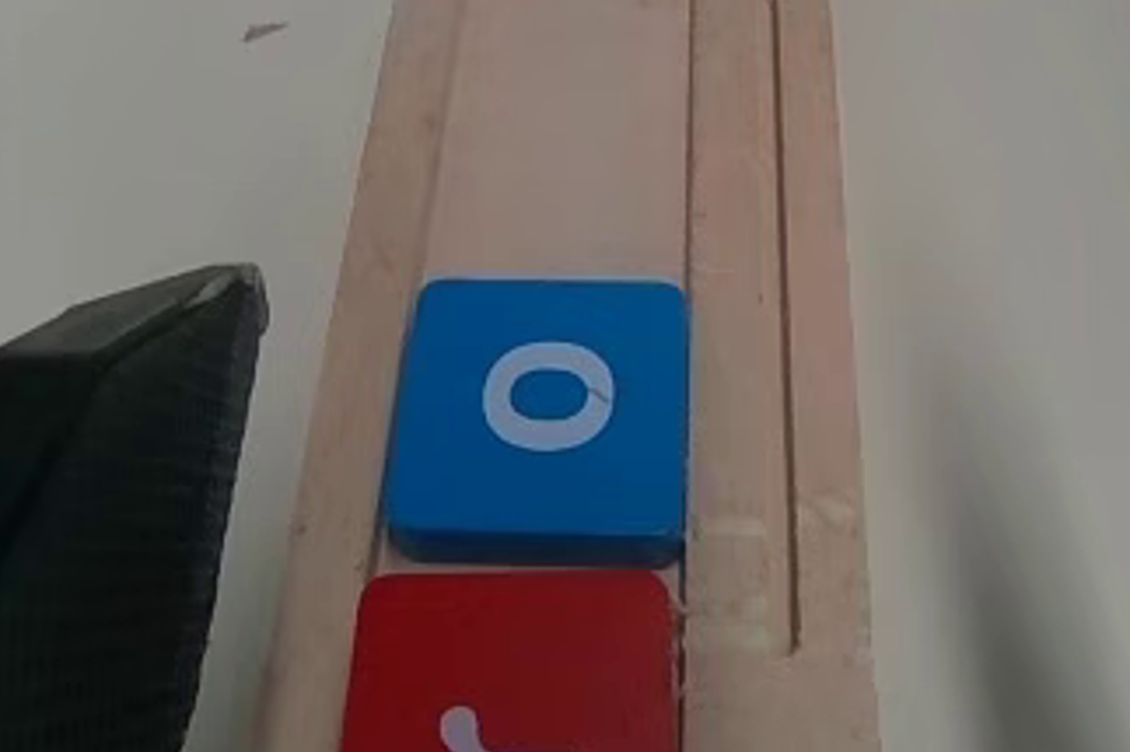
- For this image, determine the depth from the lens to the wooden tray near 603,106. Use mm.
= 184
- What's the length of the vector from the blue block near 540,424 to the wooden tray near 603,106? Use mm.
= 52
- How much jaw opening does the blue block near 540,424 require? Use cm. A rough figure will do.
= 3
